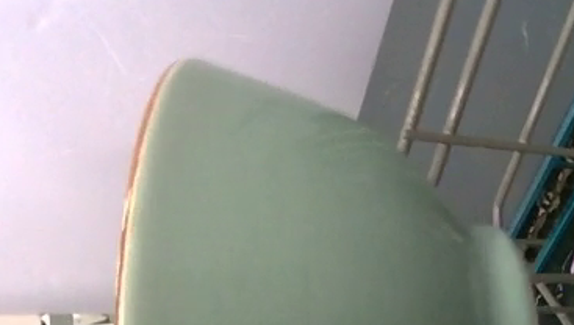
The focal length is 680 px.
Is the point at <32, 227> further back in the scene than the point at <405, 186>? Answer: Yes
Is the point at <258, 208> further back in the scene than the point at <17, 161>? Answer: No
What's the range from the camera to the point at <393, 282> in inches? Digits only. Answer: 3.9
